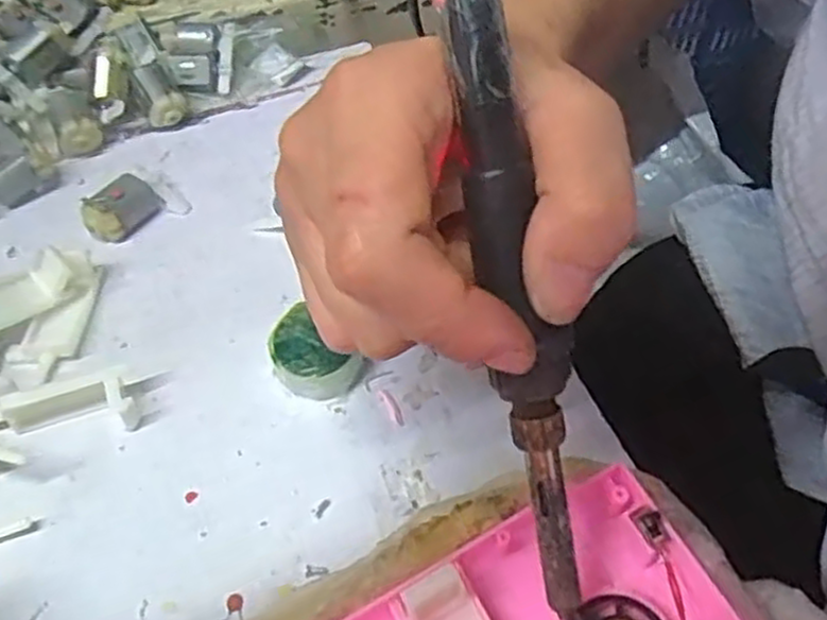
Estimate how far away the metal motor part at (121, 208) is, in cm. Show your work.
Opposite edges: (89, 233), (150, 185)
Physical size ≈ 3.2 cm
Size in the image = √((150 − 89)² + (233 − 185)²) = 78 px
Focal length ≈ 790 px
Depth = focal length × physical size ÷ size in the image = 790 × 3.2 ÷ 78 = 32.4 cm
